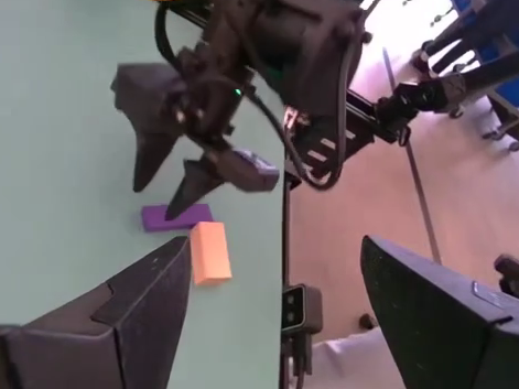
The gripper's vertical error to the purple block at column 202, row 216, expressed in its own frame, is 10.4 cm down.
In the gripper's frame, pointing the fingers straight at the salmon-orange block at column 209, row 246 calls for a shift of 4.5 cm to the left and 11.9 cm down.
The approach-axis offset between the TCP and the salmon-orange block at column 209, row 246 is 22.9 cm.
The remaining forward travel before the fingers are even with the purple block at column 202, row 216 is 26.9 cm.
